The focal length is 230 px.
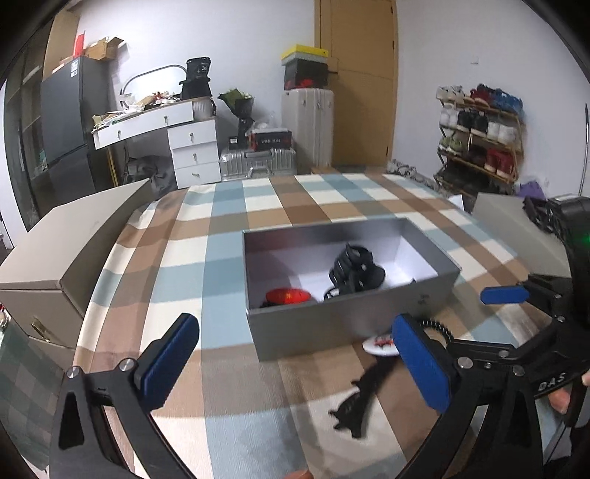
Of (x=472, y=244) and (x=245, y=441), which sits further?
(x=472, y=244)

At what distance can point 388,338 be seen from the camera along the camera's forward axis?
170 mm

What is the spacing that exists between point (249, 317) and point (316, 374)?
0.252 ft

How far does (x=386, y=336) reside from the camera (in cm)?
17.9

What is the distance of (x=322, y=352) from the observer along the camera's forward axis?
0.174 m

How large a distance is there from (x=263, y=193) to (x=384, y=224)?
0.940ft

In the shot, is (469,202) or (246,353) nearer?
(246,353)

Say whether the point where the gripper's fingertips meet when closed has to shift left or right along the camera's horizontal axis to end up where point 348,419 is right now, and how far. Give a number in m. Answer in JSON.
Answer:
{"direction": "right", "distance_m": 0.036}

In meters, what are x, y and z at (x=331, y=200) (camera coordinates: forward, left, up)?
(0.424, -0.069, 0.097)

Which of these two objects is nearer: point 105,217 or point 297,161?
point 105,217

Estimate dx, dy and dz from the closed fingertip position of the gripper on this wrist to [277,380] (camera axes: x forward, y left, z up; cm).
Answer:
(2.3, 1.3, -6.4)

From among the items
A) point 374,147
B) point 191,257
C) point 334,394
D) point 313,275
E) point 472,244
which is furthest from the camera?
point 374,147

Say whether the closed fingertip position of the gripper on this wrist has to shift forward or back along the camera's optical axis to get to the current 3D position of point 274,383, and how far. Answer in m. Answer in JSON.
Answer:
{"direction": "forward", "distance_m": 0.021}

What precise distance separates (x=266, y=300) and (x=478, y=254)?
34.3 centimetres

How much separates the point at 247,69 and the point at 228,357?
2.031m

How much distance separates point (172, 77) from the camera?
3.973 feet

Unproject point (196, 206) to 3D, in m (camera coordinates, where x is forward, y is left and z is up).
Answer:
(0.404, 0.192, 0.089)

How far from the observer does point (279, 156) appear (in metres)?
1.284

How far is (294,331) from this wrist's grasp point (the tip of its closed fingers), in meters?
0.025

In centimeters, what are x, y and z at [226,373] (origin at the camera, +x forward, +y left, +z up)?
(15.6, 5.4, -9.6)

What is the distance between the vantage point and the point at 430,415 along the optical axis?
11.7 cm

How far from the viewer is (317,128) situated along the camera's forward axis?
1418 mm

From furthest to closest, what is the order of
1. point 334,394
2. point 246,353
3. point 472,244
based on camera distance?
point 472,244 > point 246,353 > point 334,394

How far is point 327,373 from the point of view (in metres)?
0.159

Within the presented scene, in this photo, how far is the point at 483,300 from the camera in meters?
0.180

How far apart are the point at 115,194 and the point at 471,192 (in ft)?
5.826

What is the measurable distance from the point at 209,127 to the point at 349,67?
4.691 feet
